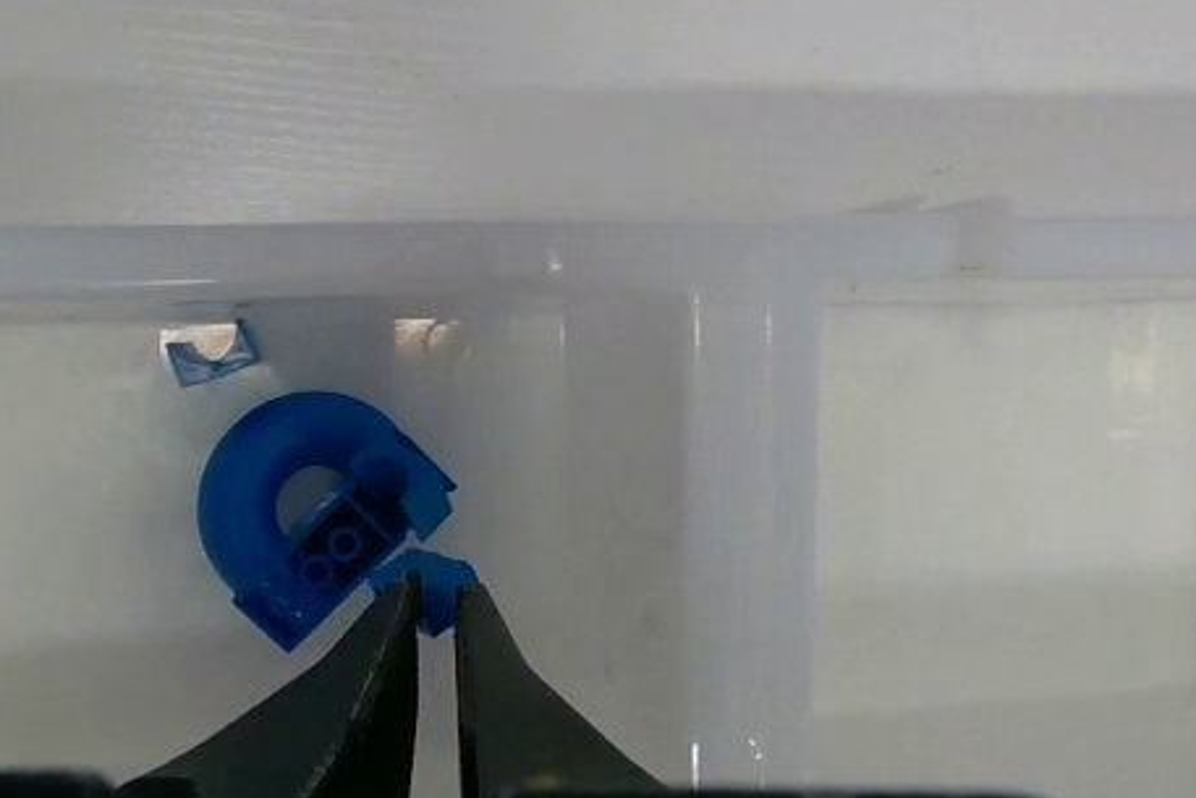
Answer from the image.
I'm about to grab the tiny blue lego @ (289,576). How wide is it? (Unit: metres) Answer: Approx. 0.046 m.
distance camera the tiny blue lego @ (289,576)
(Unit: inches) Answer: Approx. 8.0 in.
